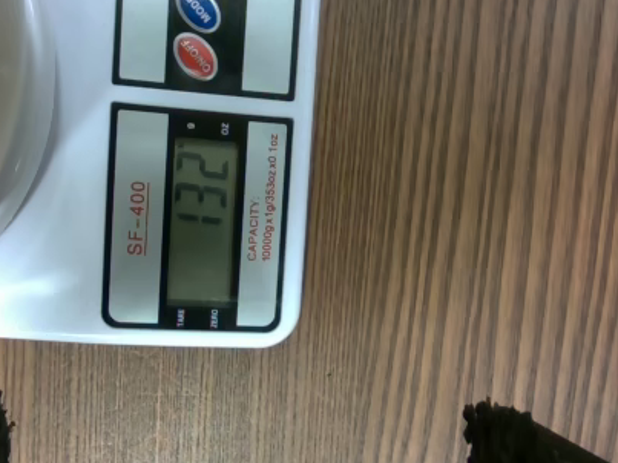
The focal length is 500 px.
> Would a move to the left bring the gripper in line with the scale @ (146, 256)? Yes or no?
yes
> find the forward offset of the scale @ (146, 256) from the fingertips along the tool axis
0.066 m
